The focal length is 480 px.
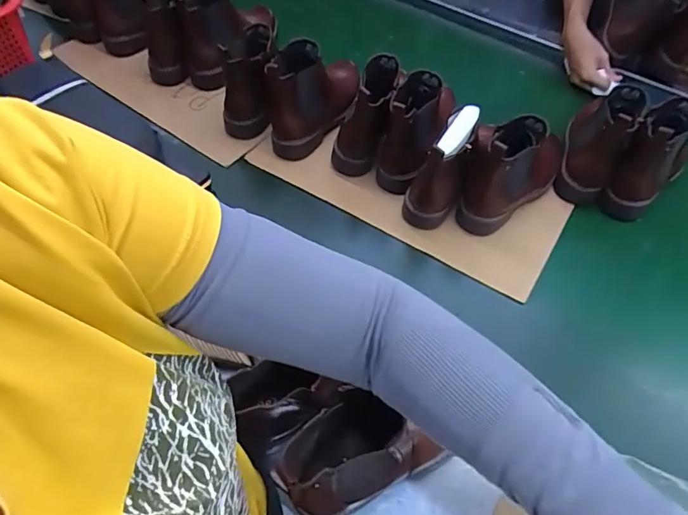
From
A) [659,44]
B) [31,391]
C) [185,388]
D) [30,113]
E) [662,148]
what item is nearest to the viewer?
[31,391]

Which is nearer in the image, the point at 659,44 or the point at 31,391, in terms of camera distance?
the point at 31,391

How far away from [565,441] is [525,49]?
98.1 centimetres

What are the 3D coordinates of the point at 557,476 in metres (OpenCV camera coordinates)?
(0.104, 0.107, 0.236)

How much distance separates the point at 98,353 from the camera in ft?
0.661

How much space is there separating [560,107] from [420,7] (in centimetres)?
37.7

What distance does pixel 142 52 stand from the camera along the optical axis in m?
0.942

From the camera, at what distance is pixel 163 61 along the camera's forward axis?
3.070ft

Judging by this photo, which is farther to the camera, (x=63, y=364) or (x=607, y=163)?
(x=607, y=163)

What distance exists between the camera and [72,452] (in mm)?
191

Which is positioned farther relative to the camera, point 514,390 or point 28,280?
point 514,390

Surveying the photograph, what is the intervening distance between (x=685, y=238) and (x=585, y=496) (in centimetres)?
70.7

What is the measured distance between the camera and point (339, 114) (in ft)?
2.830

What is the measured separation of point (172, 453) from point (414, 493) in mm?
387

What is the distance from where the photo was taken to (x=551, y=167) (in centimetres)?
77.3

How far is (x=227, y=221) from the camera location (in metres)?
0.276

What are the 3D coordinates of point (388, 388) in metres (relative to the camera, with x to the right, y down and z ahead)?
(0.027, 0.078, 0.288)

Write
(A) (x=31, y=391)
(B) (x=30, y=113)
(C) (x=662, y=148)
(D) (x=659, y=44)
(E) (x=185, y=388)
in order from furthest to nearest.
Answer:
(D) (x=659, y=44), (C) (x=662, y=148), (E) (x=185, y=388), (B) (x=30, y=113), (A) (x=31, y=391)

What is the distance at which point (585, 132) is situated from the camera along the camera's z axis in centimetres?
83.0

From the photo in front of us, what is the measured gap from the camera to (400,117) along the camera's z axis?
69.1 cm

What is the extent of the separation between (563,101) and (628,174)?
33.0 cm

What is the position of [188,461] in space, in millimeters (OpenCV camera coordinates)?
(-74, 98, 232)
